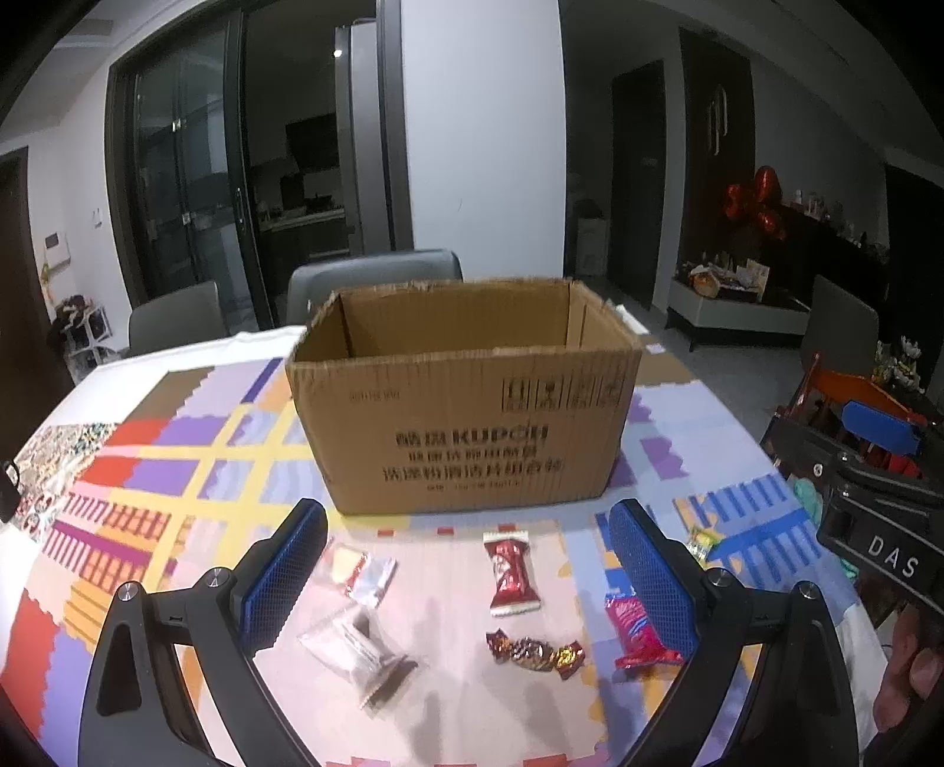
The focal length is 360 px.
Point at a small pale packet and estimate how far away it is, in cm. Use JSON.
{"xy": [363, 570], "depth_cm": 23.9}
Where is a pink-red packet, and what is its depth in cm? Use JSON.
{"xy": [635, 632], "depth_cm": 17.2}
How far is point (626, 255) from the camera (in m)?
2.837
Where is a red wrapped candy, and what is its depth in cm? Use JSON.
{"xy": [511, 576], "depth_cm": 22.5}
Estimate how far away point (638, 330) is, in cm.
58.7
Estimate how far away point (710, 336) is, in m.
2.014
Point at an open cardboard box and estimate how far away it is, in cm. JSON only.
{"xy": [466, 407], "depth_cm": 22.4}
